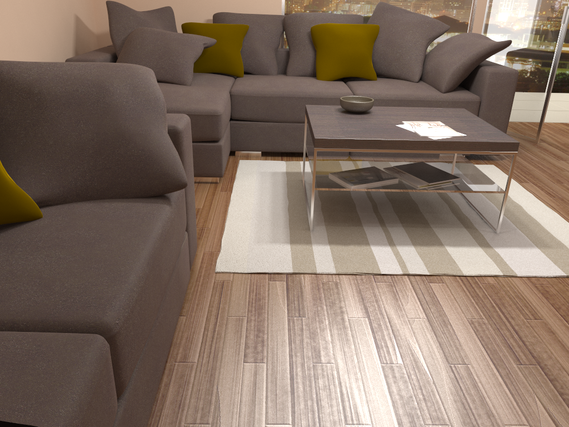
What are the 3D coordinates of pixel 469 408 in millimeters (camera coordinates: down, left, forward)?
(658, -623, 1661)

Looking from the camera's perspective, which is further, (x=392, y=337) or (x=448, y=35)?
(x=448, y=35)

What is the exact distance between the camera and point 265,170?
382cm

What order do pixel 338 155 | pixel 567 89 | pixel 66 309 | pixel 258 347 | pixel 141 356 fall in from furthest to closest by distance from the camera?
pixel 567 89 → pixel 338 155 → pixel 258 347 → pixel 141 356 → pixel 66 309

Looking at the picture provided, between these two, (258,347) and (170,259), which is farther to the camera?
(258,347)

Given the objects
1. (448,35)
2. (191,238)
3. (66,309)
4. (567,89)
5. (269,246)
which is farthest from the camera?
(567,89)

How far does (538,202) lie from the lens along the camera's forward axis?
3348mm

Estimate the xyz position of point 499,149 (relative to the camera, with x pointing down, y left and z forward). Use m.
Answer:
(-0.35, -1.16, 2.67)

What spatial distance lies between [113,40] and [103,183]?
2821mm

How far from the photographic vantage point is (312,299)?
223 centimetres

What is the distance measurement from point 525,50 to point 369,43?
1.59 metres

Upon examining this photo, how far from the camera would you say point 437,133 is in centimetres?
276

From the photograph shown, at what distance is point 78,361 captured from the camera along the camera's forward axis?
1.03 m

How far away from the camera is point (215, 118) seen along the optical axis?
3.33m

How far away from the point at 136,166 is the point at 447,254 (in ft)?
5.53

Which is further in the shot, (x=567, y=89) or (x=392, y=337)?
(x=567, y=89)

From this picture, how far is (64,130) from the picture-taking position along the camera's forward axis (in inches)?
67.4

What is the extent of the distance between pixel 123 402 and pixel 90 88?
3.70ft

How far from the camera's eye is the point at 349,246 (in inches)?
106

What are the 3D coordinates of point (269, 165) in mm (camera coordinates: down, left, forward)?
(-384, 118, 3935)

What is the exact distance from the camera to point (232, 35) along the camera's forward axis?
14.7 feet

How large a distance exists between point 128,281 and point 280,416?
693 millimetres

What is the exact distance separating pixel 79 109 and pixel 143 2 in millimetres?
3699
